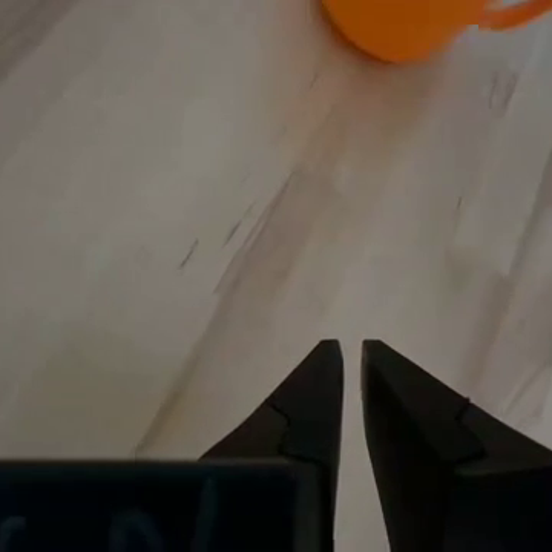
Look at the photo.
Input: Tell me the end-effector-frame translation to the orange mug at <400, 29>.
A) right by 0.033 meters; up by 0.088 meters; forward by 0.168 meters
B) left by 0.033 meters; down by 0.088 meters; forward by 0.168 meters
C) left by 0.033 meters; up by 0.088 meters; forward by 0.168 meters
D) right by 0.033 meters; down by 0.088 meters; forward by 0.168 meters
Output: A
